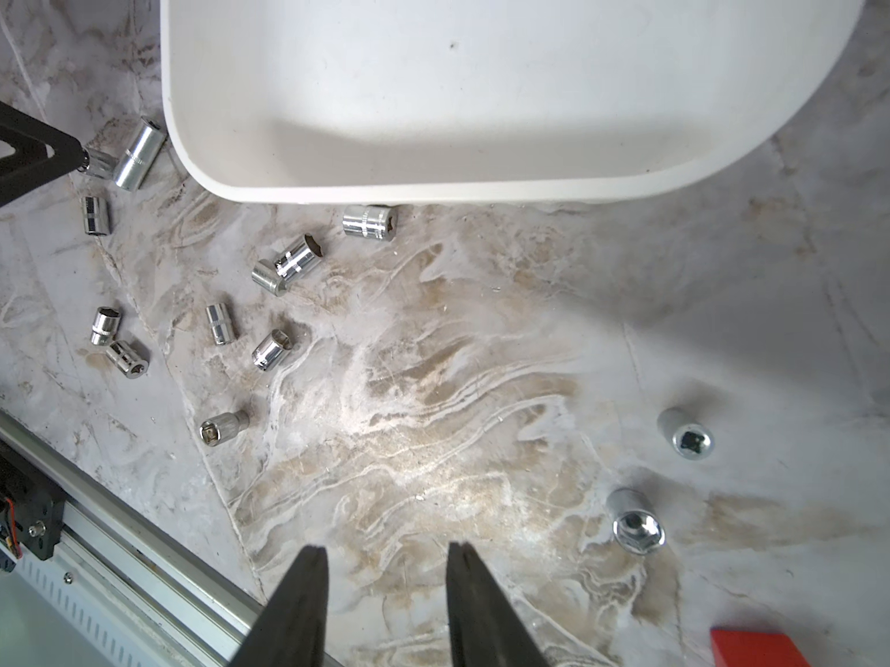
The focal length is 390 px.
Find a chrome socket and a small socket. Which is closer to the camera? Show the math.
Chrome socket: at (275, 344), depth ≈ 23.4 cm
Small socket: at (121, 354), depth ≈ 28.7 cm
Depths: 23.4 < 28.7
Answer: chrome socket
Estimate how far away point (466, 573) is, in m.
0.082
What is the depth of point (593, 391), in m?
0.187
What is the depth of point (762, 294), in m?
0.160
